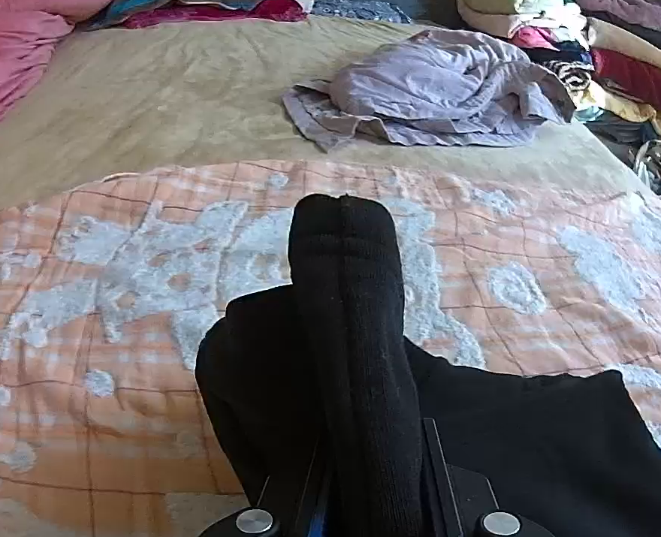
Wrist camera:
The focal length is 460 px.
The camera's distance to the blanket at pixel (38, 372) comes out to 27.5 cm.
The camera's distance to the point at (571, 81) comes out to 131.1 cm.
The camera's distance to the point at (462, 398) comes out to 28.3 cm.
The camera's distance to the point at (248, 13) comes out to 132.5 cm.
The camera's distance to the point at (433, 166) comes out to 58.2 cm.
